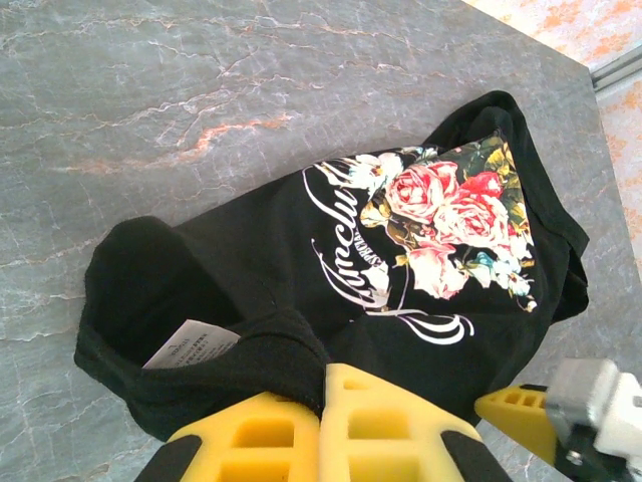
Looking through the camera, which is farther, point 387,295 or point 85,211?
point 387,295

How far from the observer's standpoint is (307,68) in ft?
1.182

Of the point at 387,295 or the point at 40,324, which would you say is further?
the point at 387,295

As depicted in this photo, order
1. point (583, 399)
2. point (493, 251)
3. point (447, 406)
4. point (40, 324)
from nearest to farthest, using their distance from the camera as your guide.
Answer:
point (583, 399) < point (40, 324) < point (447, 406) < point (493, 251)

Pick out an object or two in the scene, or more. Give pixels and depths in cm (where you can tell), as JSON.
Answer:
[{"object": "white neck tag", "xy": [191, 344]}, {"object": "black shirt", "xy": [251, 251], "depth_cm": 25.9}]

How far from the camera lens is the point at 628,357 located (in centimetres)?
52.1

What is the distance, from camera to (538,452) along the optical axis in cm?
28.0

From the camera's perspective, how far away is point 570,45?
2.103 ft

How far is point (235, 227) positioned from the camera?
0.265 meters

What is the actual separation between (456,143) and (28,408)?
41.6 centimetres

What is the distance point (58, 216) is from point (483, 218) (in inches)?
12.94

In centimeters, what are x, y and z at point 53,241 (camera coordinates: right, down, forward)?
(-15.6, 0.0, 23.3)

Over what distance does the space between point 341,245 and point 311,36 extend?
0.215 m

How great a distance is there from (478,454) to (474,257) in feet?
0.986

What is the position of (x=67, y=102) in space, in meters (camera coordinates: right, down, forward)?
(-0.161, -0.090, 0.254)

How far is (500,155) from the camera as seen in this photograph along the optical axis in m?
0.390

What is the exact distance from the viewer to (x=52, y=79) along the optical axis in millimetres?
253

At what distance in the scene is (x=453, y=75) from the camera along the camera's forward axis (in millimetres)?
472
